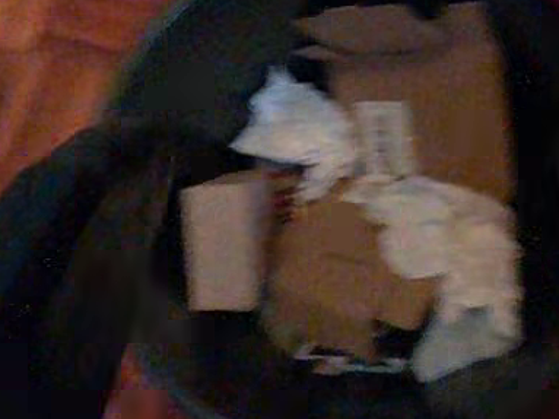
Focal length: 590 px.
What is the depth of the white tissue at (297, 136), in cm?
45.1
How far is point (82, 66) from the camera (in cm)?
64.1
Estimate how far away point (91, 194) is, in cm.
7.0
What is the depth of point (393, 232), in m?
0.372
